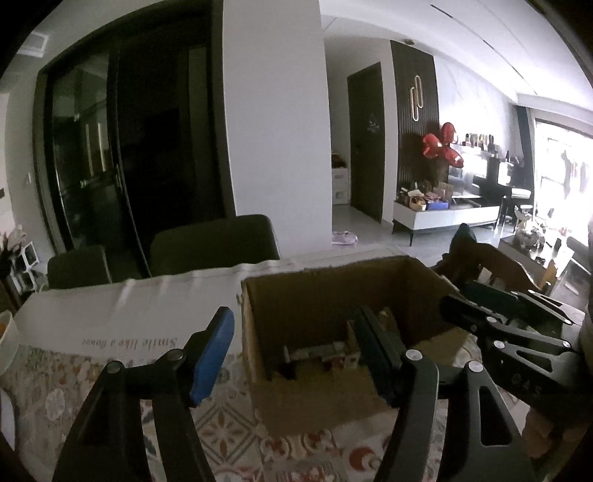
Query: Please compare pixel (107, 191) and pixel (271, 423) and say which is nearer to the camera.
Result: pixel (271, 423)
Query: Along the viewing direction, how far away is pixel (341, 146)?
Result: 3.390 meters
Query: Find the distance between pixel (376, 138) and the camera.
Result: 2.494 meters
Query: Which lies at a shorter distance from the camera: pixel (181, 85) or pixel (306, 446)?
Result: pixel (306, 446)
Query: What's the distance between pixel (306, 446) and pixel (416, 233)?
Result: 2.401 meters
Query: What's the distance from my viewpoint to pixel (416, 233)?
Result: 2.180 meters
